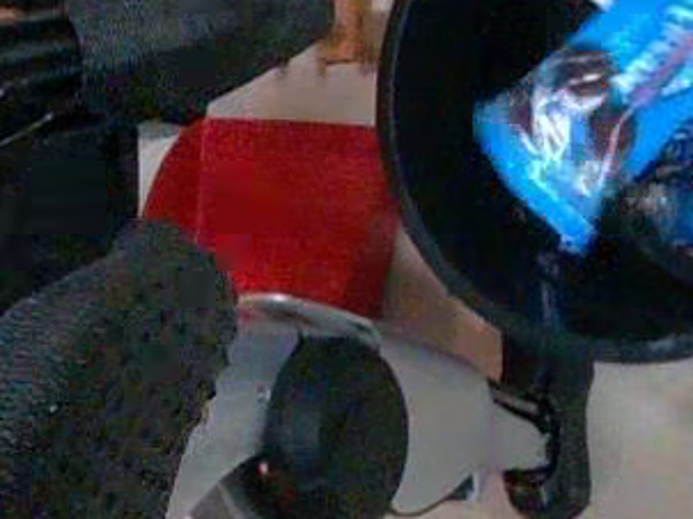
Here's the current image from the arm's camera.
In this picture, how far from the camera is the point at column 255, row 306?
0.438 metres.
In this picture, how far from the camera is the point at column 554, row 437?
0.651 metres.
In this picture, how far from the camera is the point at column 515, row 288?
0.477 metres.
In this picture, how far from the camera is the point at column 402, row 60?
0.504 metres.
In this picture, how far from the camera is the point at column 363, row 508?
0.393 metres.
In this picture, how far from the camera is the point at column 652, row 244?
0.517 metres.
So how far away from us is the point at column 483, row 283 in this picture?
0.467 metres.
